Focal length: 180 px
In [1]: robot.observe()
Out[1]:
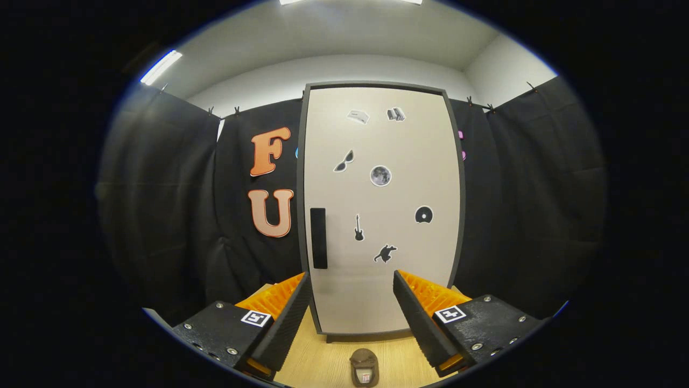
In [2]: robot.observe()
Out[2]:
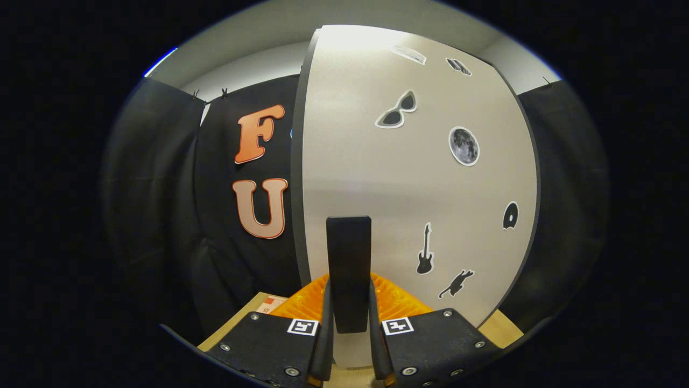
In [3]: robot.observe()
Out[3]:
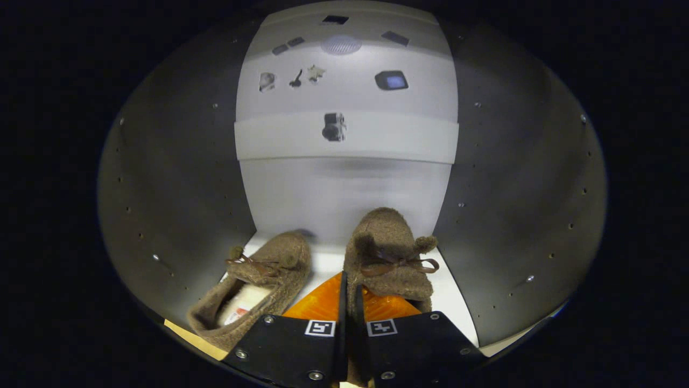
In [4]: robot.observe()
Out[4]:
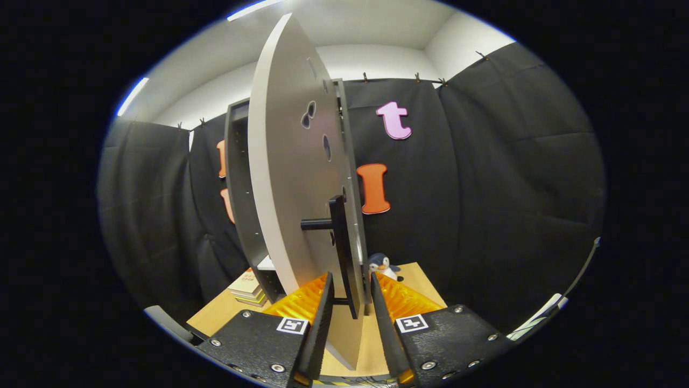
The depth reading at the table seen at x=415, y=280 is 0.687 metres.
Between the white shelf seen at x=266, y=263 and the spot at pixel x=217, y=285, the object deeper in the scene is the spot at pixel x=217, y=285.
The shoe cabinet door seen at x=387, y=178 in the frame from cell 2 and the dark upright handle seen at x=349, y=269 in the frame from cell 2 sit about 0.087 metres from each other.
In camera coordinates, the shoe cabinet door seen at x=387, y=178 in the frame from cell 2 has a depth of 0.142 metres.
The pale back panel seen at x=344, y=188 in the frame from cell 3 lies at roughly 0.262 metres from the camera.
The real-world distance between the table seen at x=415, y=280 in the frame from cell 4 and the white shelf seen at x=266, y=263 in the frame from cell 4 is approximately 0.625 metres.
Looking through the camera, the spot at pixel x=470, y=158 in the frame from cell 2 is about 0.140 metres away.
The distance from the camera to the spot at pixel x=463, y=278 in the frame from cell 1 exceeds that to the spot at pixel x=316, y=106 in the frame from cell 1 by 0.543 metres.
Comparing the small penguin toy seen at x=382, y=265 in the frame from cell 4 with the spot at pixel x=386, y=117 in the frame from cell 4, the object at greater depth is the spot at pixel x=386, y=117 in the frame from cell 4.
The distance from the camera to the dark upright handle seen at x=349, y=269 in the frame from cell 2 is 0.113 metres.
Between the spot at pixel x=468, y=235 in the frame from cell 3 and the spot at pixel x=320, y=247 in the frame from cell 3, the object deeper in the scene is the spot at pixel x=320, y=247 in the frame from cell 3.
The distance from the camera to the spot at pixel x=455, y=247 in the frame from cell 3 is 0.224 metres.
